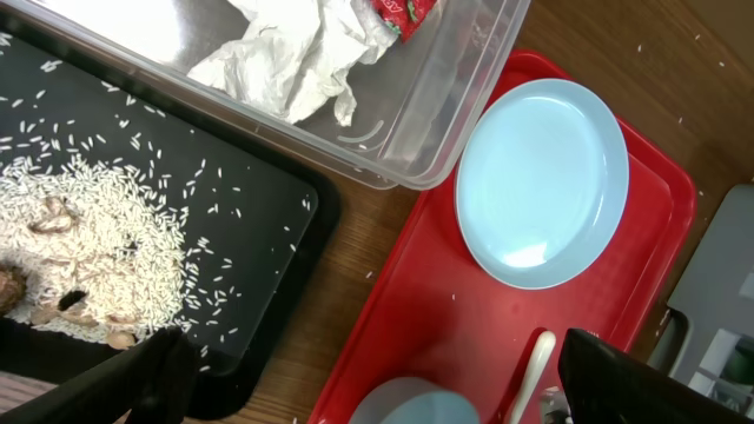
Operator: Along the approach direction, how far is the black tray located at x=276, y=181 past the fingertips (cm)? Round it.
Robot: approximately 19 cm
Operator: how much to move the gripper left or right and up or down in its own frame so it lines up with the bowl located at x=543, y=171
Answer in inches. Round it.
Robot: right by 6 in; down by 2 in
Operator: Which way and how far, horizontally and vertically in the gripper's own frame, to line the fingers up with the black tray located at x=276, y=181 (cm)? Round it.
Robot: left by 8 cm; down by 3 cm
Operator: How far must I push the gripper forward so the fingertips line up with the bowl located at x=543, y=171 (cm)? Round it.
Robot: approximately 26 cm
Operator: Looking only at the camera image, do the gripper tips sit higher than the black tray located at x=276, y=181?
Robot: no
